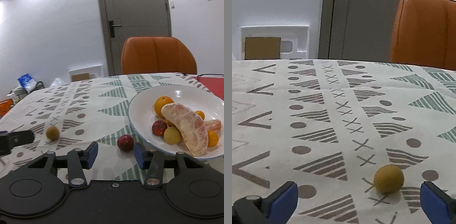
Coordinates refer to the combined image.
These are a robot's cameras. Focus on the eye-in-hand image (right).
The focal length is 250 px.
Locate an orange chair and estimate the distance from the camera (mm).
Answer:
(447, 35), 785 mm

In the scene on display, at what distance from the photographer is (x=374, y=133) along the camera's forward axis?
0.286 m

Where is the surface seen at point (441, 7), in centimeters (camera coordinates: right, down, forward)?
(32.5, -36.2, 76.1)

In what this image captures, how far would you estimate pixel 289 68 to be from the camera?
44.5 cm

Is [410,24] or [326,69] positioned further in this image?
[410,24]

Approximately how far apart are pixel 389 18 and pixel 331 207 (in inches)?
64.54

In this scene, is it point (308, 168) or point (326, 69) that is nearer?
point (308, 168)

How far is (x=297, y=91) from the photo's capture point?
370 mm

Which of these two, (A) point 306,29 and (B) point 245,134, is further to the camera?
(A) point 306,29

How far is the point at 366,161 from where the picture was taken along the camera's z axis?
24.8 cm

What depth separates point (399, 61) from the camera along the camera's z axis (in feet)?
2.235

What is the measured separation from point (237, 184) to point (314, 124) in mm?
122

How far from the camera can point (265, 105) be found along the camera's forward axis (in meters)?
0.327

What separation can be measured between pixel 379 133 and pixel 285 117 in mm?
116

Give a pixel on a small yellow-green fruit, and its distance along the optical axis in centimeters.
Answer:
(389, 178), 21.3 centimeters

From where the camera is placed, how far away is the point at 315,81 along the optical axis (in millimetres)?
407

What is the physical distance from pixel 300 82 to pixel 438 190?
316mm

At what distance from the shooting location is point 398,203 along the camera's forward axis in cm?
21.0

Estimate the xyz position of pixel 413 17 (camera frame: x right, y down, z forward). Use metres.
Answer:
(0.203, -0.285, 0.695)
